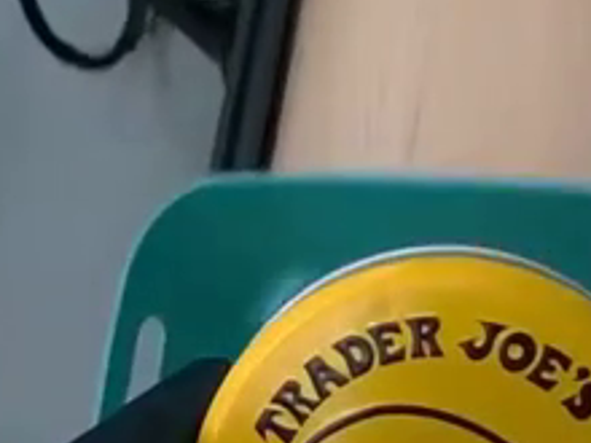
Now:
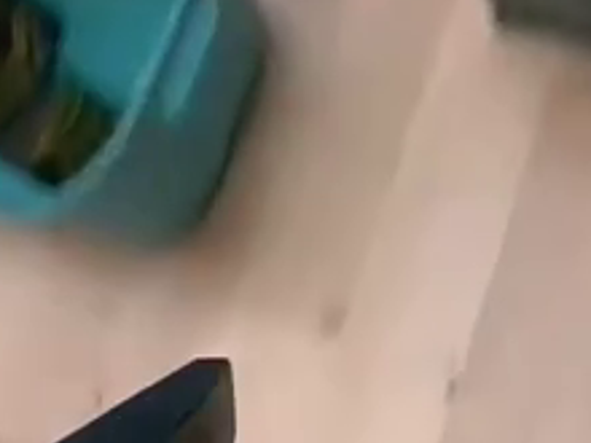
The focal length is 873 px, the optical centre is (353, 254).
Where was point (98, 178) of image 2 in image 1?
out of view
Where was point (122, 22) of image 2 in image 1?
hidden
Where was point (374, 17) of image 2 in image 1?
out of view
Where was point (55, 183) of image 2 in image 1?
out of view
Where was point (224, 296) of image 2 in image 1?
out of view
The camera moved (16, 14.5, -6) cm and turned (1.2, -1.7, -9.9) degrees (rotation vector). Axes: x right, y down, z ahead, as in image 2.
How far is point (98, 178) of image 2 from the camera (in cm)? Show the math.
In image 1: out of view, so can't triangulate
Estimated depth ≈ 27.7 cm
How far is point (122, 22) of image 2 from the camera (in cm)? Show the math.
In image 1: hidden, so can't triangulate
Estimated depth ≈ 38.6 cm
